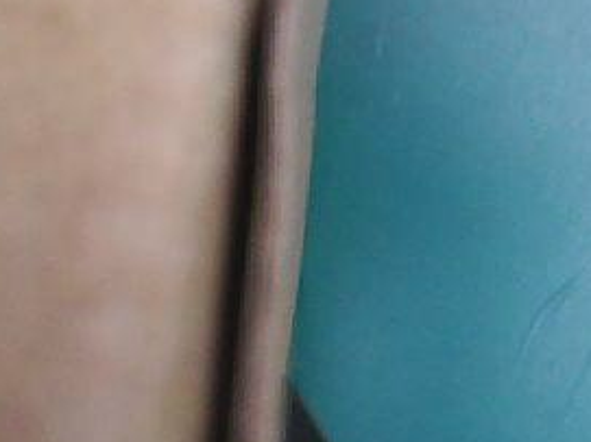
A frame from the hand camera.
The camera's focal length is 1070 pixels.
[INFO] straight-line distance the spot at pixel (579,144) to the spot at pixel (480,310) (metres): 0.041
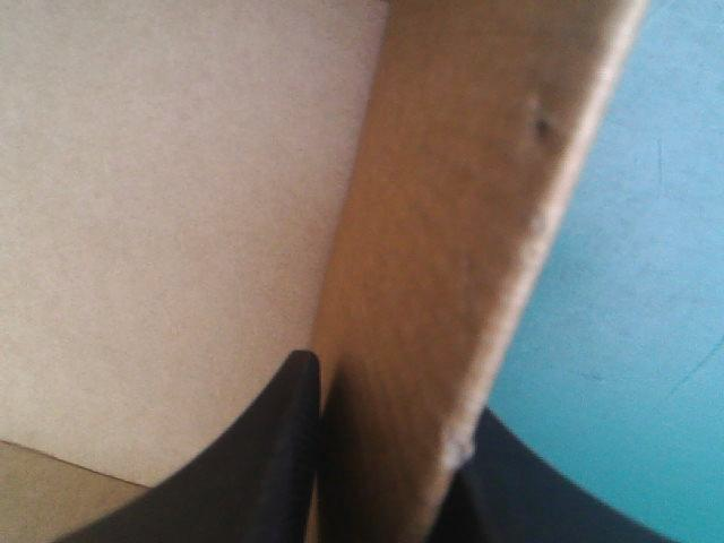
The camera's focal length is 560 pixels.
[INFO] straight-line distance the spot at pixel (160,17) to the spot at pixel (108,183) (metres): 0.051
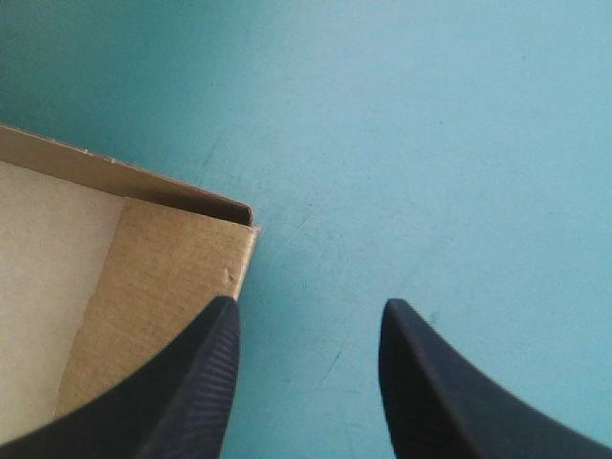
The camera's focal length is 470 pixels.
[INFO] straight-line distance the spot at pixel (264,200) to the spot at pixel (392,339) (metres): 0.232
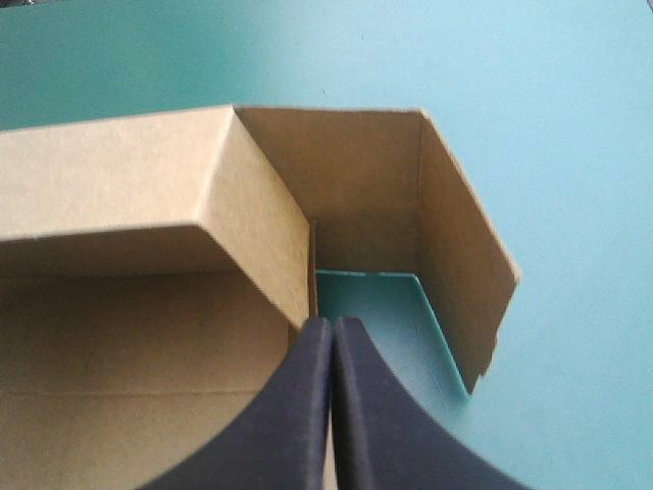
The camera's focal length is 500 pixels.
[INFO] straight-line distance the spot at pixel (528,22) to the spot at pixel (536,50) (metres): 0.043
